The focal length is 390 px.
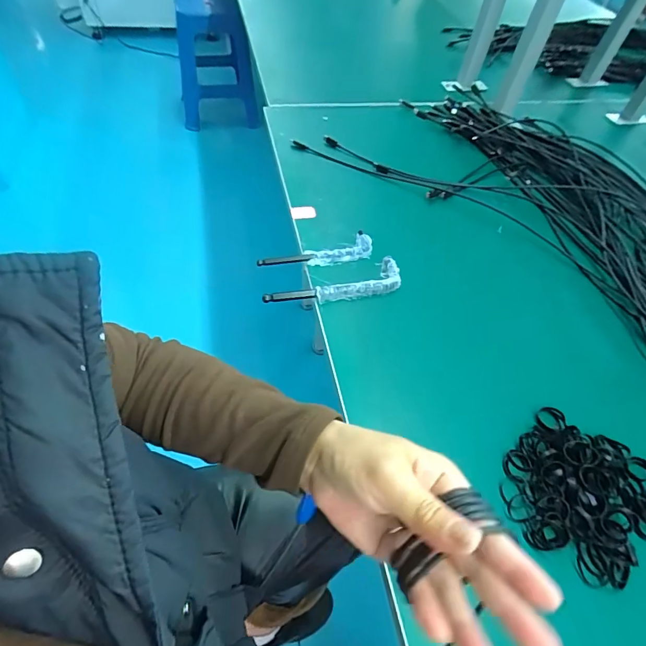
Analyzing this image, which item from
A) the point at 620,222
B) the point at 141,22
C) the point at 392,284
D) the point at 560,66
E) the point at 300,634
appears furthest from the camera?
the point at 141,22

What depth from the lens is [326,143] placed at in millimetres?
683

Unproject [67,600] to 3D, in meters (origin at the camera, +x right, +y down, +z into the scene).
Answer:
(-0.093, 0.101, 0.144)

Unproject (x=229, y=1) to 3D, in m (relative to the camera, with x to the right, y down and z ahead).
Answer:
(-0.358, -1.230, 1.511)

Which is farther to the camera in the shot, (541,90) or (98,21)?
(98,21)

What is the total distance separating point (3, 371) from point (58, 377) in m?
0.014

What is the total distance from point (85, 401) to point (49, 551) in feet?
0.187

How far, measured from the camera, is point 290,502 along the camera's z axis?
482mm

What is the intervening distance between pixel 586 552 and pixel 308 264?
41.2 cm

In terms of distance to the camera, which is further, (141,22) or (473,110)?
(141,22)

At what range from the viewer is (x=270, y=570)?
1.524 feet

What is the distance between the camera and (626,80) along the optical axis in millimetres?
992

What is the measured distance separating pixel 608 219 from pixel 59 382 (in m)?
0.723

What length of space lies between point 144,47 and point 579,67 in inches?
82.95

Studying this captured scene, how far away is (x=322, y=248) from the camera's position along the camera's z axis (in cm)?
53.8

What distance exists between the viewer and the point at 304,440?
273mm

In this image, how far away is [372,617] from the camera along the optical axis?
75.2 cm

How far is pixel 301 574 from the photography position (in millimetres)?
498

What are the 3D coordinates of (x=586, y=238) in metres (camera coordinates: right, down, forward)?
(0.373, -0.119, 0.558)

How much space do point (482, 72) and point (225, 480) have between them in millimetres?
1075

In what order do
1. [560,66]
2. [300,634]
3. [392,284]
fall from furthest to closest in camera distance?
1. [560,66]
2. [300,634]
3. [392,284]

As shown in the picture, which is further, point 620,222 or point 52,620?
point 620,222

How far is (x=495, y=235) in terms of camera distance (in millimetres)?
600
